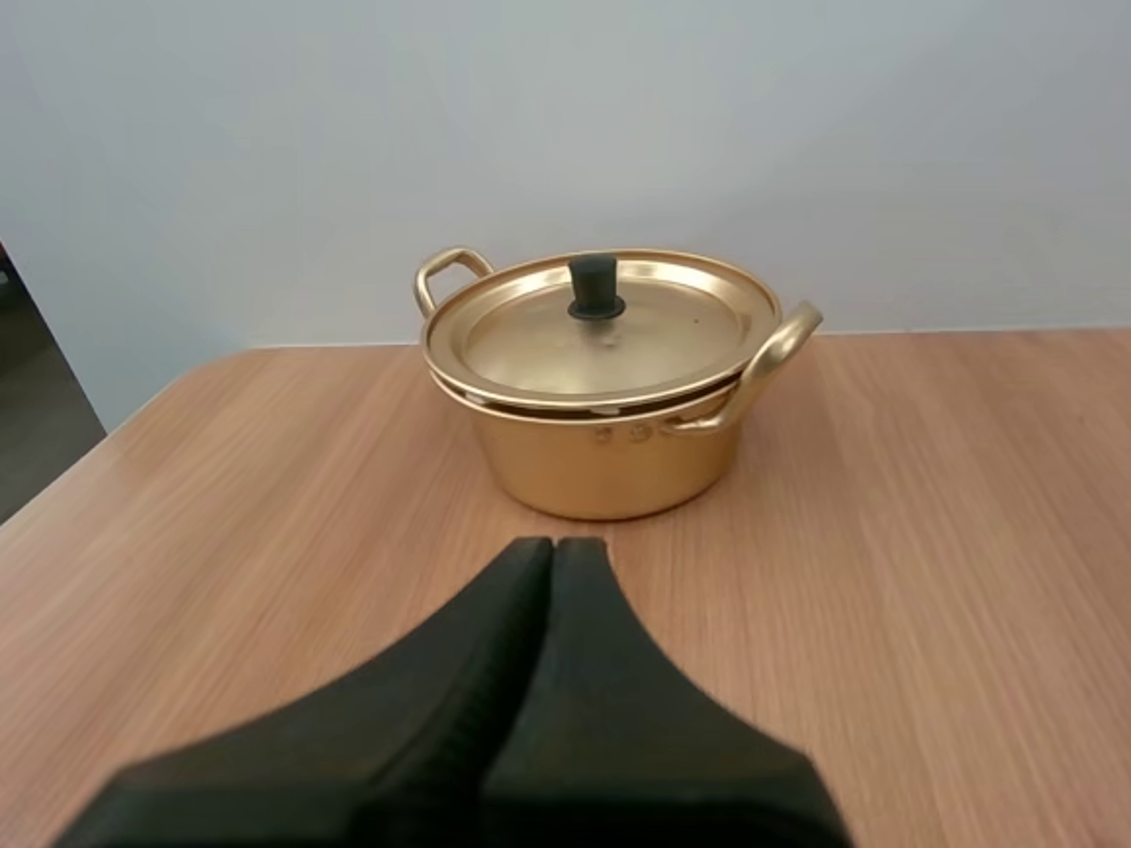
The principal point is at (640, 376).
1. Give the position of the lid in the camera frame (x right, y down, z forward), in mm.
-8, -22, 345
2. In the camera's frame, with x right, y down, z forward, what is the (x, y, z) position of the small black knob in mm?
-21, -48, 347
